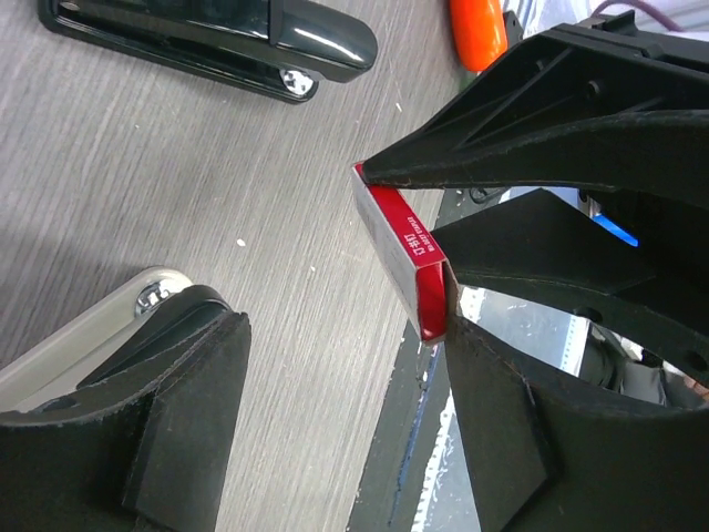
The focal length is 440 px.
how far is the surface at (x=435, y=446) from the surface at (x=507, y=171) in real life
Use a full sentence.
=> Going straight from the surface at (x=507, y=171) to the surface at (x=435, y=446) covers 38.9 cm.
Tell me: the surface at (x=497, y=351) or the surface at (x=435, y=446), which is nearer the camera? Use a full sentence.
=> Between the surface at (x=497, y=351) and the surface at (x=435, y=446), the lens is nearest to the surface at (x=497, y=351).
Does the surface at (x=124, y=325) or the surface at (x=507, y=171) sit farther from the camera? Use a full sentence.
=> Between the surface at (x=124, y=325) and the surface at (x=507, y=171), the object deeper in the scene is the surface at (x=124, y=325).
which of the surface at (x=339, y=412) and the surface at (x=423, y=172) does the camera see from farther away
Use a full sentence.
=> Out of the surface at (x=339, y=412) and the surface at (x=423, y=172), the one further from the camera is the surface at (x=339, y=412).
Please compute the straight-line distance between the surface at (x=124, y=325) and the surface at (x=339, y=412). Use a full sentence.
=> The distance of the surface at (x=124, y=325) from the surface at (x=339, y=412) is about 18.5 cm.
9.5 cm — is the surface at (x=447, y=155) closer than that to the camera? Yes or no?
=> No
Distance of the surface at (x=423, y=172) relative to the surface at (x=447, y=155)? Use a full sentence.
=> The surface at (x=447, y=155) and the surface at (x=423, y=172) sit about 0.9 cm from each other.
